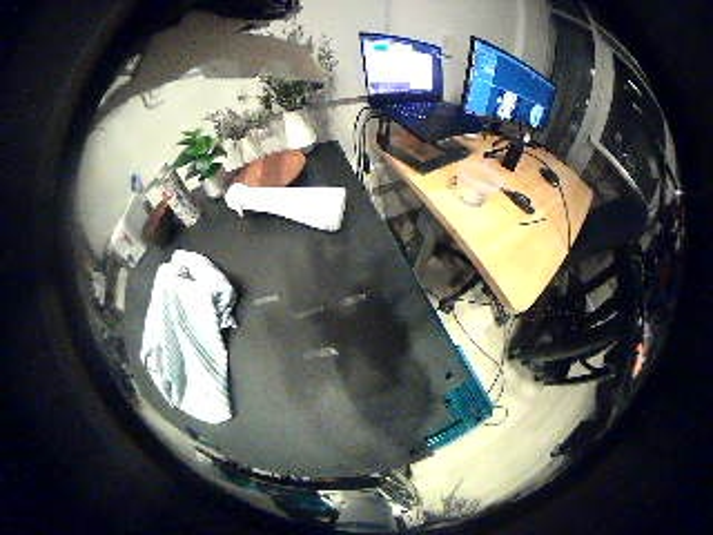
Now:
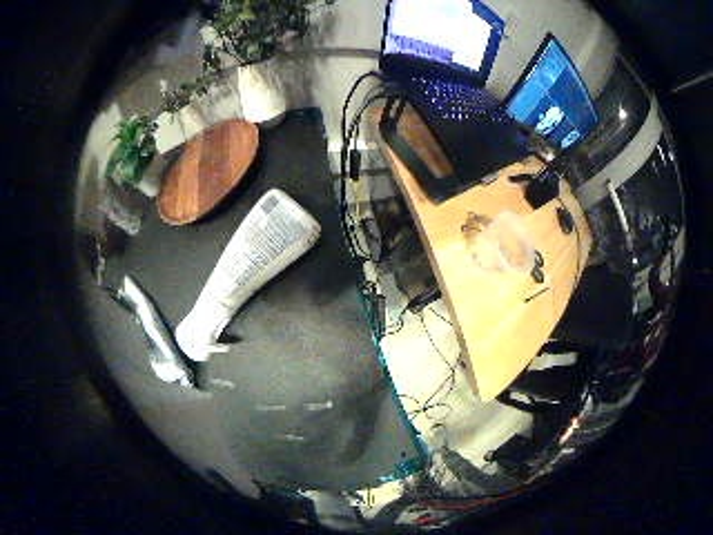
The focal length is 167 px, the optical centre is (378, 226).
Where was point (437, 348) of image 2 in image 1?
[479, 346]
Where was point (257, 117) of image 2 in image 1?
[297, 145]
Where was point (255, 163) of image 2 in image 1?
[302, 171]
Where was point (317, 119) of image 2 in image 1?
[338, 148]
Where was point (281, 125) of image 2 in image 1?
[314, 151]
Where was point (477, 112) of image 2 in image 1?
[435, 113]
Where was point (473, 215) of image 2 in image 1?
[455, 177]
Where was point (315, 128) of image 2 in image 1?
[337, 150]
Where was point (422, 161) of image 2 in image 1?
[411, 156]
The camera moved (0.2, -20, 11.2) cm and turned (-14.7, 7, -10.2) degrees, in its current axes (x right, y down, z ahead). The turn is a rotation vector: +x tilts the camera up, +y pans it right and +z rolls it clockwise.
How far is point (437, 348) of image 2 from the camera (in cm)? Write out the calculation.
Match in image 1: (479, 346)
Lens distortion: too large to triangulate
Depth ~ 88.5 cm
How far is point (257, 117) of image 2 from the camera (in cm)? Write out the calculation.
Match in image 1: (297, 145)
Lens distortion: too large to triangulate
Depth ~ 25.3 cm
